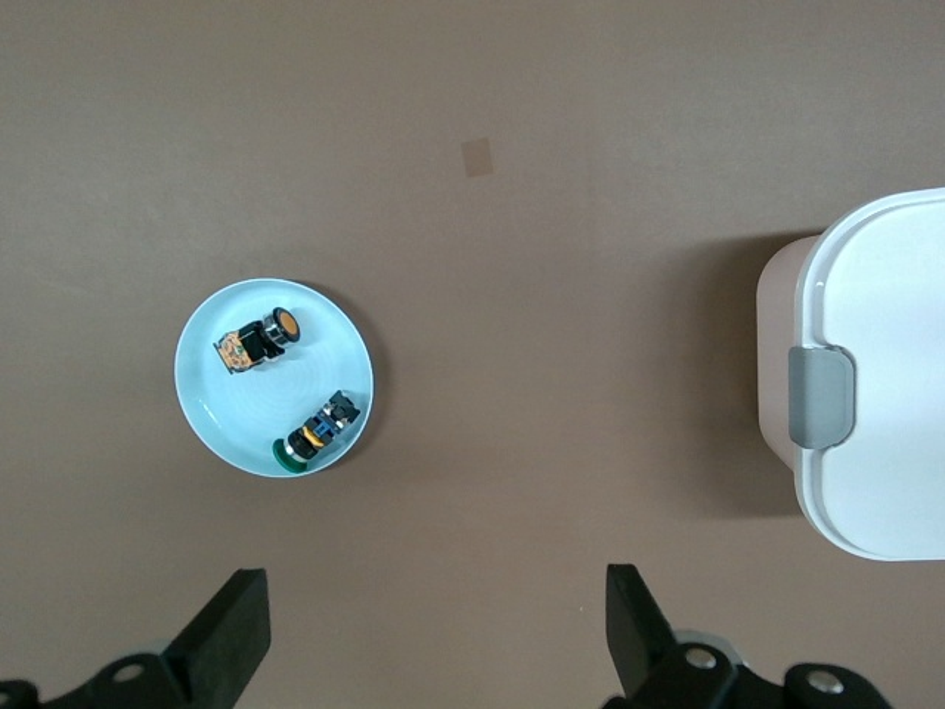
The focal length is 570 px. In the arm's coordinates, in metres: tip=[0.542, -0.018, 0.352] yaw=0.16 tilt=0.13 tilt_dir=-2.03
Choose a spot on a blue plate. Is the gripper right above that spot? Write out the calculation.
Blue plate: at (266, 406)
Spot straight below the gripper: (495, 352)
Offset right in the picture ≈ -0.219 m
Offset up in the picture ≈ -0.050 m
Picture right, in the arm's axes = (cos(yaw), sin(yaw)) = (cos(0.16), sin(0.16)) = (0.987, 0.159)
Picture up, in the arm's axes = (-sin(yaw), cos(yaw)) = (-0.159, 0.987)
Move = offset right × picture right + offset up × picture up = -0.219 × (0.987, 0.159) + (-0.050) × (-0.159, 0.987) = (-0.208, -0.084) m
New position = tip + move = (0.542, -0.018) + (-0.208, -0.084) = (0.334, -0.102) m
Length of the move = √((-0.208)² + (-0.084)²) = 0.224 m
Lined up (within 0.02 m)? 0.224 ≥ 0.02, so no
